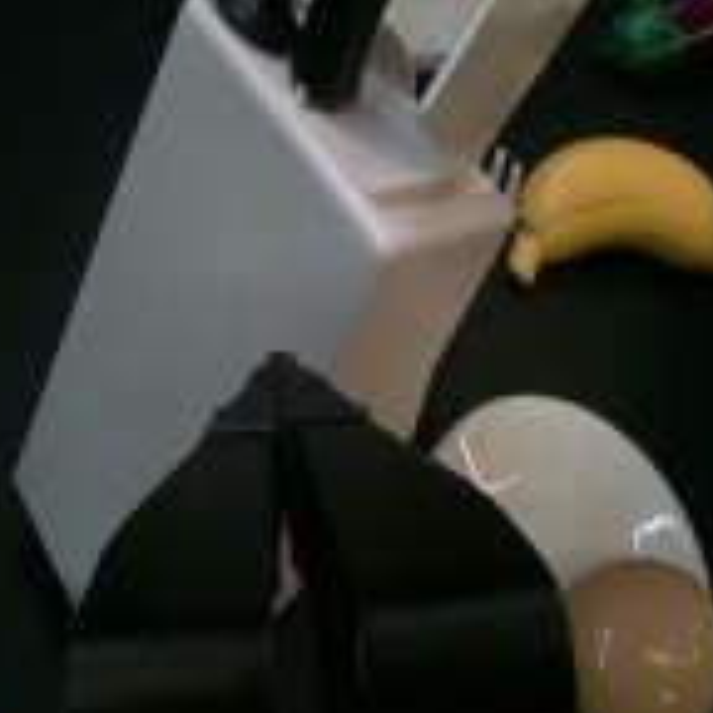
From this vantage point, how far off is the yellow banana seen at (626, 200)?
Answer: 30.9 centimetres
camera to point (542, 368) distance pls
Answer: 30.5 centimetres
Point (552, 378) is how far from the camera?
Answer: 30.3 centimetres
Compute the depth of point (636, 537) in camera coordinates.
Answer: 27.3 centimetres
